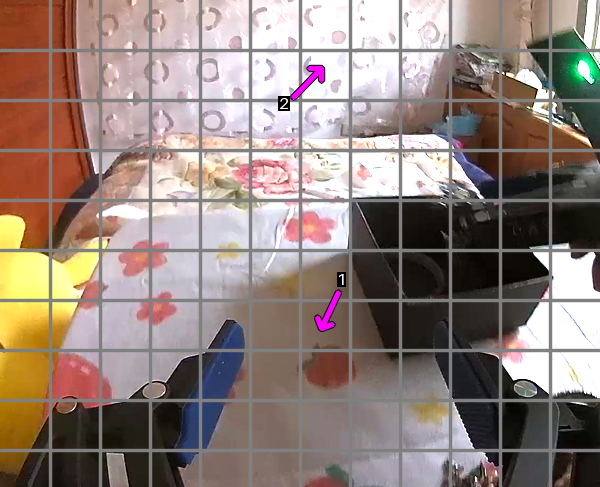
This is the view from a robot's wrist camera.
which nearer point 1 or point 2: point 1
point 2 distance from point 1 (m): 1.94
